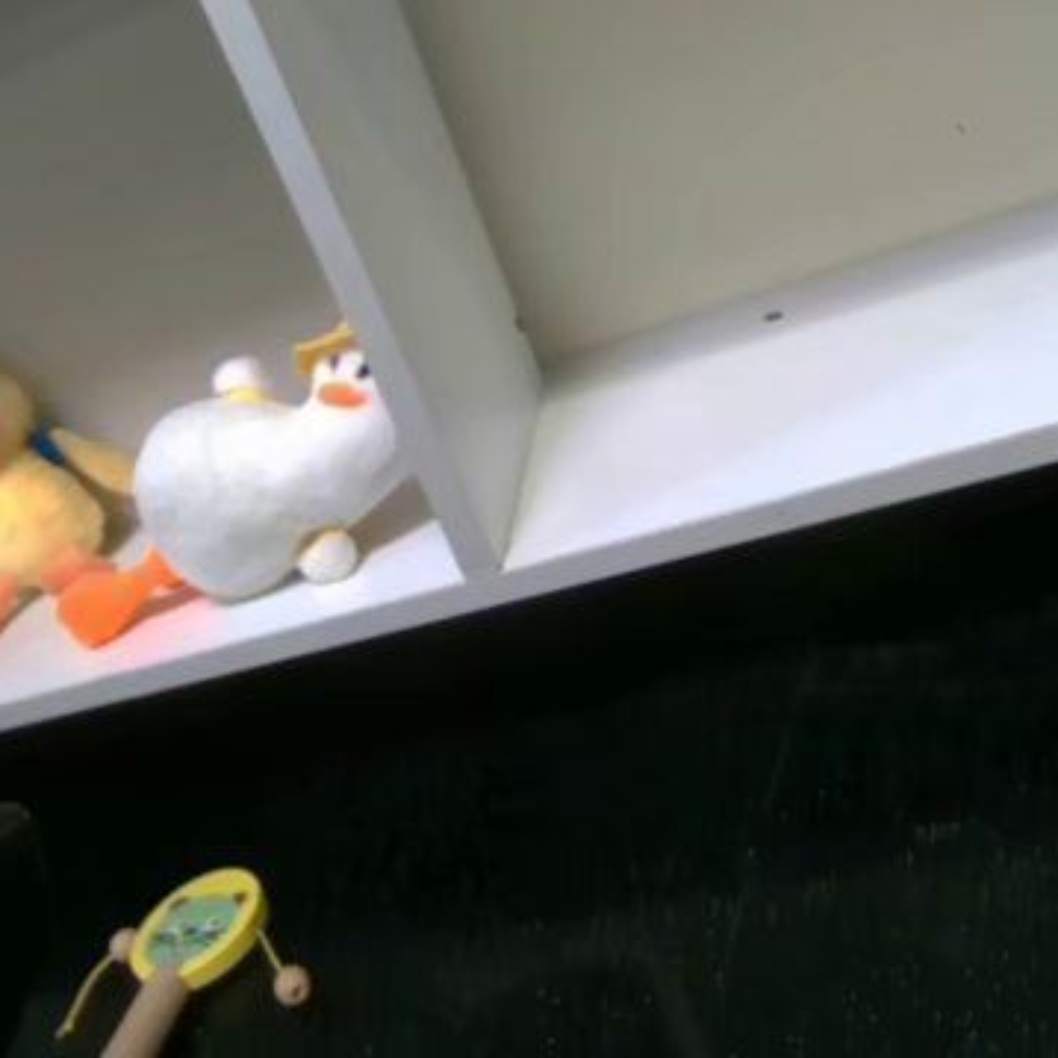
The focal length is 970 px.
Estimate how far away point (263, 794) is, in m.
0.420
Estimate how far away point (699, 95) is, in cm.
42.0
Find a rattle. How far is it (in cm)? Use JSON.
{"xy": [195, 938], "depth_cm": 33.9}
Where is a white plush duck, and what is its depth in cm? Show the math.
Position in the image: (260, 473)
Edge pixels: (188, 409), (250, 593)
Apparent span = √((250 − 188)² + (593 − 409)²) = 194 px
Real span ≈ 7.2 cm
Distance = focal length × real span / apparent span = 970 × 7.2 / 194 = 36.0 cm
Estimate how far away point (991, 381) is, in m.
0.310
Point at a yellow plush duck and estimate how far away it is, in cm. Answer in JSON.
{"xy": [30, 517], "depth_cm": 44.6}
